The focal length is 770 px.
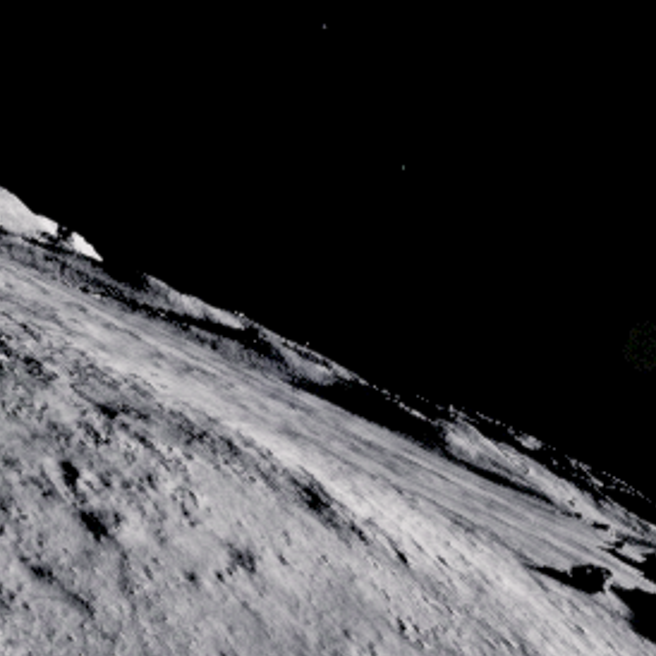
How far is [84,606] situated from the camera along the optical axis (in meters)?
11.0

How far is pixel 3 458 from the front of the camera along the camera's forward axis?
14.6m

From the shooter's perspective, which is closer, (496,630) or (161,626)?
(161,626)

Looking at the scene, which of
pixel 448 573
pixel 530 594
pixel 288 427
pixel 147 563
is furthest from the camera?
pixel 288 427

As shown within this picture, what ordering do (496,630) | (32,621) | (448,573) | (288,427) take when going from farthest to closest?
(288,427)
(448,573)
(496,630)
(32,621)

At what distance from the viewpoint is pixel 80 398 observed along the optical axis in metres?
21.9

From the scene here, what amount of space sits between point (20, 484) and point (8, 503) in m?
0.90

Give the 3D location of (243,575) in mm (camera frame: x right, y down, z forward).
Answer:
(-1389, 4637, 14554)

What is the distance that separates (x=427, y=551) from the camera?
85.3ft

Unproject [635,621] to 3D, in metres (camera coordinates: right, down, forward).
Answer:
(15.96, 15.37, 36.50)

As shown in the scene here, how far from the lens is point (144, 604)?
11.8 m

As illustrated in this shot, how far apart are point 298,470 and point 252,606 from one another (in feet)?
49.2

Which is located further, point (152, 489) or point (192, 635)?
point (152, 489)

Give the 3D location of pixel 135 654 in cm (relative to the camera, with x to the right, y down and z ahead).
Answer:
(-232, 425, 1041)

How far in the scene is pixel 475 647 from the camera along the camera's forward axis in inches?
684

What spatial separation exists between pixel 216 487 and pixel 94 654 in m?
9.36

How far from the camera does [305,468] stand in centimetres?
3026

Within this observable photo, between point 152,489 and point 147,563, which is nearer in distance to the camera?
point 147,563

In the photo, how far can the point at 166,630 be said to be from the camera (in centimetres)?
1133

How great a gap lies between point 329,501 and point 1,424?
11651 mm

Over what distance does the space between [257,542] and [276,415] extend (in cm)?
4590

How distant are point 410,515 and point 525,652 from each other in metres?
12.9

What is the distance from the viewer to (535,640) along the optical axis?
21703mm
